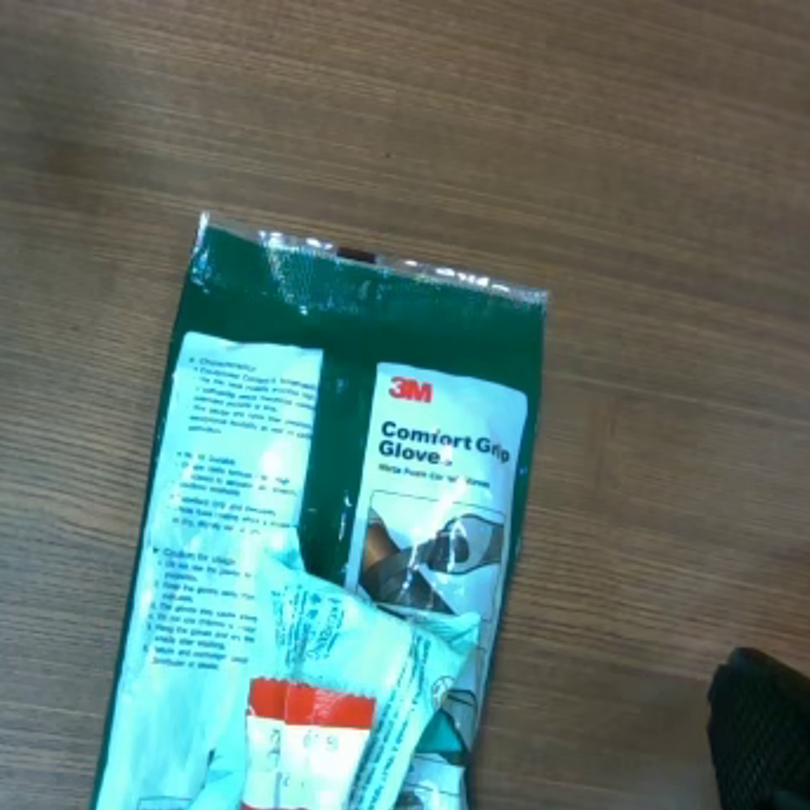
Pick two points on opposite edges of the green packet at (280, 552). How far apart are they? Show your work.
Actual size ≈ 12.6 cm
Edge pixels: (145, 530), (503, 589)
Size in pixels = sqrt((503 - 145)^2 + (589 - 530)^2) = 363 px
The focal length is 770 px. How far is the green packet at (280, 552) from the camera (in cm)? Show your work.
Distance = focal length * actual size / size in pixels = 770 * 12.6 / 363 = 26.7 cm
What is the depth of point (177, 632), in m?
0.254
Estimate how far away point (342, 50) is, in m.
0.313
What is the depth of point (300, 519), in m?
0.264
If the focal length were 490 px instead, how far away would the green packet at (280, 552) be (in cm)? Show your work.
Distance = focal length * actual size / size in pixels = 490 * 12.6 / 363 = 17.0 cm
